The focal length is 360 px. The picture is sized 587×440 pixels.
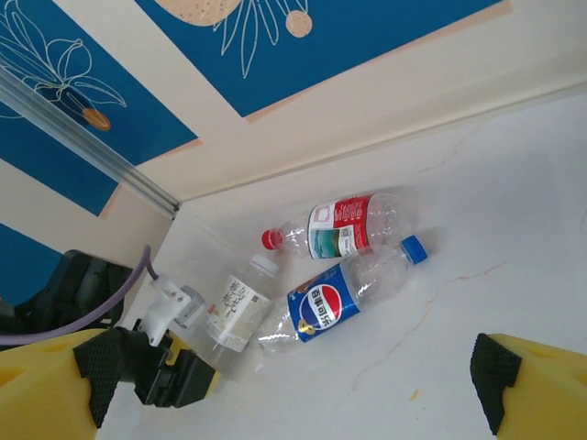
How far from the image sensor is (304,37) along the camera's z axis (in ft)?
1.563

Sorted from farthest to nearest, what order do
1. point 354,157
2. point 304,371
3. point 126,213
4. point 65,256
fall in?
point 126,213
point 354,157
point 304,371
point 65,256

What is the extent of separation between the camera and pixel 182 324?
437 mm

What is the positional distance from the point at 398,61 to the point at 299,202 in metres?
0.259

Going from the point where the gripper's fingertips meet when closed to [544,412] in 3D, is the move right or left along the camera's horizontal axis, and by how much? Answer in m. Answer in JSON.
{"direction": "right", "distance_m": 0.047}

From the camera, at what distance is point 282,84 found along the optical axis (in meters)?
0.550

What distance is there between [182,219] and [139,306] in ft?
0.712

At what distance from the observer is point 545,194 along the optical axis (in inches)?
14.57

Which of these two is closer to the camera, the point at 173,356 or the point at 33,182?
the point at 173,356

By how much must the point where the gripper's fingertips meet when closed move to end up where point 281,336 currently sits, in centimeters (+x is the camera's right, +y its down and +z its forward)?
(-1.4, 10.8, 34.2)

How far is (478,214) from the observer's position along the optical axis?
1.322 feet

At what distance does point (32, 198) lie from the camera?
2.334ft

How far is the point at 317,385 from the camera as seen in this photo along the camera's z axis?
40.2cm

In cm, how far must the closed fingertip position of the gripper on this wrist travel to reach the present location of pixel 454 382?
29.5

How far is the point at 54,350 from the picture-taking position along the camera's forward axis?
7.7 centimetres

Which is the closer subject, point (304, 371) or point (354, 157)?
point (304, 371)

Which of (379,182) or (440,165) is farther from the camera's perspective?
(379,182)

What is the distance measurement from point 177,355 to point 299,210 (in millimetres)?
288

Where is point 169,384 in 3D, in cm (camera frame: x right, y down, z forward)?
(-13.8, 18.6, 40.4)

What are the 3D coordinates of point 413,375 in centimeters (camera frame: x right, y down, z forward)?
(11.8, 15.1, 34.9)

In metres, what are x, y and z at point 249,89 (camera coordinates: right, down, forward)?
(-0.068, -0.209, 0.574)

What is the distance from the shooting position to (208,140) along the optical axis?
706 millimetres

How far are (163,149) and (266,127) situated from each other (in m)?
0.265

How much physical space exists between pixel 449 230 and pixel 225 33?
1.306ft

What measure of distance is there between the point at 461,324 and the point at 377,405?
11.5cm

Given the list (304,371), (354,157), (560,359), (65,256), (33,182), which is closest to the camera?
(560,359)

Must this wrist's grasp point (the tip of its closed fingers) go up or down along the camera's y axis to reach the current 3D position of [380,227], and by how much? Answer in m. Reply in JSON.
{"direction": "up", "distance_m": 0.025}
